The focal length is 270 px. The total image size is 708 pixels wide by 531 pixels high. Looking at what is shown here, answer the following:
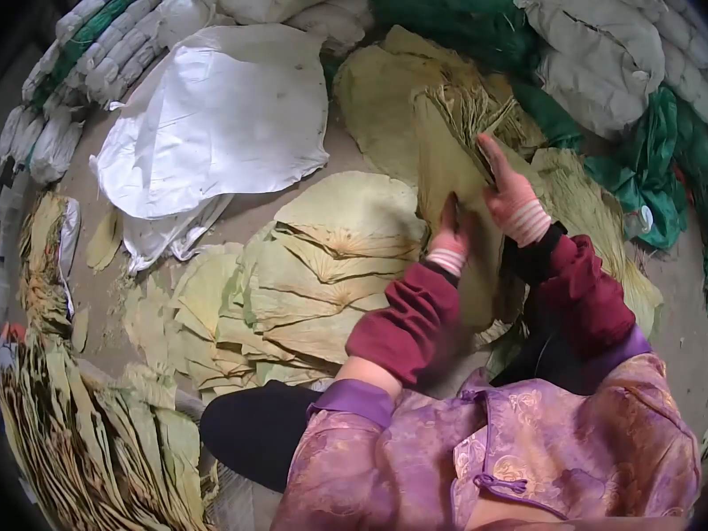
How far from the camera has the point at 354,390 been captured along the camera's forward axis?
305mm

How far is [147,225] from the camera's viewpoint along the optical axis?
31.86 inches

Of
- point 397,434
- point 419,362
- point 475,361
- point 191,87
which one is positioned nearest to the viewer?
point 397,434

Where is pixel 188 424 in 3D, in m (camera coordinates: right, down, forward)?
(-0.305, 0.288, 0.367)

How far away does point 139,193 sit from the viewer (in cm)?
78.5

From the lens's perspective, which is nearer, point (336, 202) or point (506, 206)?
point (506, 206)

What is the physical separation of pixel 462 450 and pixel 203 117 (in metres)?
1.12

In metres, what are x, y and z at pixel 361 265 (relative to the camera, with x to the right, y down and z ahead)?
(0.020, 0.000, 0.675)

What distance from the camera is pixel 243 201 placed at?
83.9 cm

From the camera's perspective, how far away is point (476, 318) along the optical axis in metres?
0.47

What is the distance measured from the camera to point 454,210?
42.6cm

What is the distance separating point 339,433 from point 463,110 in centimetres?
48.6

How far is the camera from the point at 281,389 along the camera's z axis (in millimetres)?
584

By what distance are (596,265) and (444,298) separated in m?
0.21

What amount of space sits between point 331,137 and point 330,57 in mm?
379

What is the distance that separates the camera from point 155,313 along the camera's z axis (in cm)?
80.3

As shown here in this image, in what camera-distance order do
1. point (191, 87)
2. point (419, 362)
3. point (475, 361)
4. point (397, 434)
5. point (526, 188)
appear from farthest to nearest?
1. point (191, 87)
2. point (475, 361)
3. point (419, 362)
4. point (526, 188)
5. point (397, 434)

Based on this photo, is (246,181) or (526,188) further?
(246,181)

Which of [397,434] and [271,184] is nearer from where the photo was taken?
[397,434]

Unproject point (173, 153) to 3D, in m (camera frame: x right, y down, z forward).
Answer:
(-0.675, -0.410, 0.784)

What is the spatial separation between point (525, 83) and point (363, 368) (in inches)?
47.61

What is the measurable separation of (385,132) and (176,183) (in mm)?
732

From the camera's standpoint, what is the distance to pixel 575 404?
197 mm
